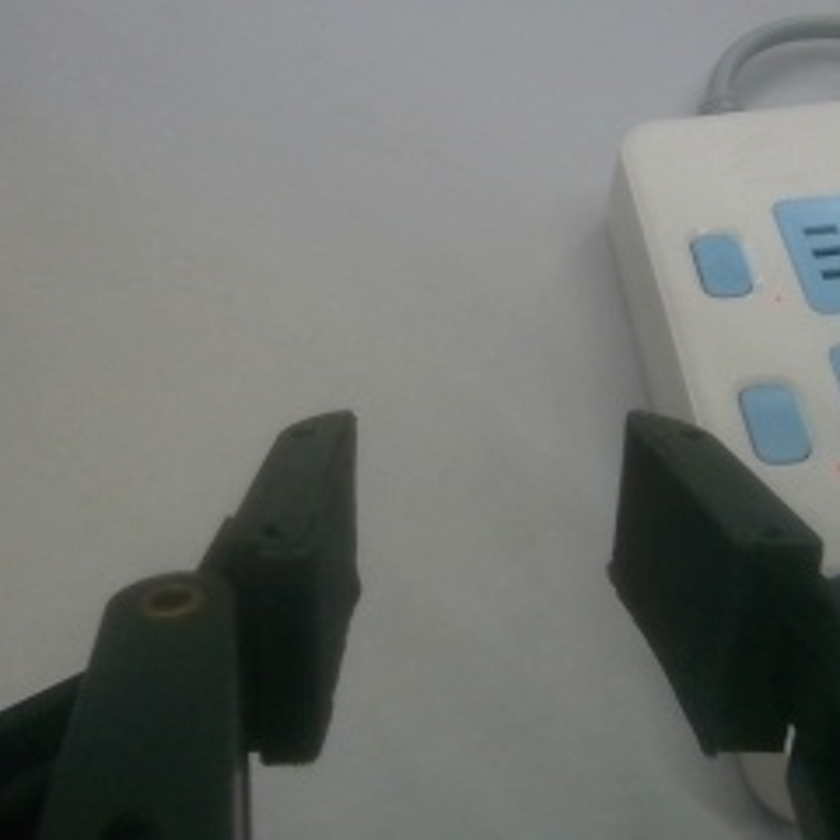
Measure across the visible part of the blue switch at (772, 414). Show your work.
True span ≈ 1.7 cm
Edge pixels: (763, 387), (788, 463)
Span in pixels = √((788 − 763)² + (463 − 387)²) = 80 px
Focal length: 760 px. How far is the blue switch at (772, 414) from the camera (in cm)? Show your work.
Depth = focal length × true span / span in pixels = 760 × 1.7 / 80 = 16.1 cm
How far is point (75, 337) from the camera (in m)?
0.215
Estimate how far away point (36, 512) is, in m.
0.191
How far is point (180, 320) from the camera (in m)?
0.216
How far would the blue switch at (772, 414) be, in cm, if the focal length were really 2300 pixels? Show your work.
Depth = focal length × true span / span in pixels = 2300 × 1.7 / 80 = 48.9 cm
